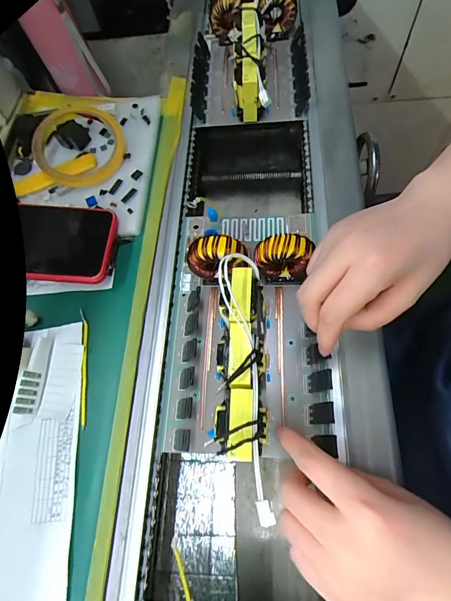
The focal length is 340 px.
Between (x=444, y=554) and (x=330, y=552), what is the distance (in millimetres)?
54

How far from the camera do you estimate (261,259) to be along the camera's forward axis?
0.939 feet

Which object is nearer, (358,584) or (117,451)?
(358,584)

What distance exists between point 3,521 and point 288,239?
0.305 m

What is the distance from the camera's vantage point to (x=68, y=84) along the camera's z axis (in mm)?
489

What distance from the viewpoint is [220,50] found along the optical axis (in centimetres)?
45.5

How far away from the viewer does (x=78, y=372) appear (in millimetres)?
293

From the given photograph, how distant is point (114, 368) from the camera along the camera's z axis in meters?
0.292

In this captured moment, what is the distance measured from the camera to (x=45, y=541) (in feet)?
0.807

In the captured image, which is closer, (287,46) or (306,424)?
(306,424)

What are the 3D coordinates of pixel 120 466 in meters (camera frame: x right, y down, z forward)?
(-0.079, 0.126, 0.260)

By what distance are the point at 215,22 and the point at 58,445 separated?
511 millimetres

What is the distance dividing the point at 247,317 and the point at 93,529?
0.186 metres

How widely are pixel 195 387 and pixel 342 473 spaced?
13.4 centimetres

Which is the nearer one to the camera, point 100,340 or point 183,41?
point 100,340

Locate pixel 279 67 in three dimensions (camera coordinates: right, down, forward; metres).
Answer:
(0.066, -0.288, 0.424)

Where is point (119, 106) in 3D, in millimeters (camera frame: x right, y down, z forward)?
(-123, -225, 397)

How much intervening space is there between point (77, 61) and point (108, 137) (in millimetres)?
173

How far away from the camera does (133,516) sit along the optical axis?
0.250 m

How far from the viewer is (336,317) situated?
21.1 centimetres

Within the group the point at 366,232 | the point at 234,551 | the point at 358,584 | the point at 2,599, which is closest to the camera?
the point at 358,584

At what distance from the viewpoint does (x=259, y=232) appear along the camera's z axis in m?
0.342

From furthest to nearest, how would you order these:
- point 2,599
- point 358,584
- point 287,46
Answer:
point 287,46 → point 2,599 → point 358,584
